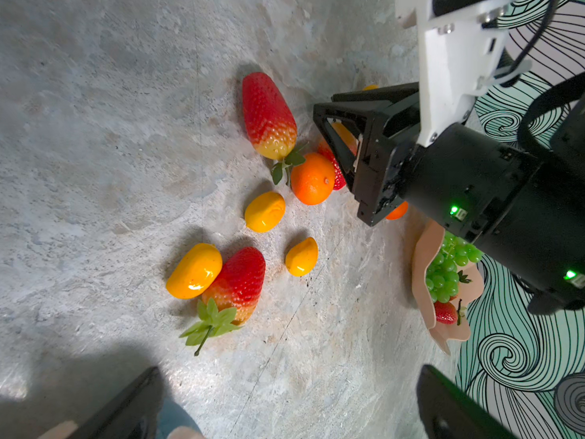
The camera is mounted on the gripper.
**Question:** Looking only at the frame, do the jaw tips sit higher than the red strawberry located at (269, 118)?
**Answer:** No.

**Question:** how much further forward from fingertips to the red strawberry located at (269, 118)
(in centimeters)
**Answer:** 14.1 centimeters.

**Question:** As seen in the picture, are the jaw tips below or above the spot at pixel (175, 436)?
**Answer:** Above.

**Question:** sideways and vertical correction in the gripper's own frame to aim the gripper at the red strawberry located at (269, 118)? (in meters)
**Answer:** Left: 0.016 meters and up: 0.065 meters.

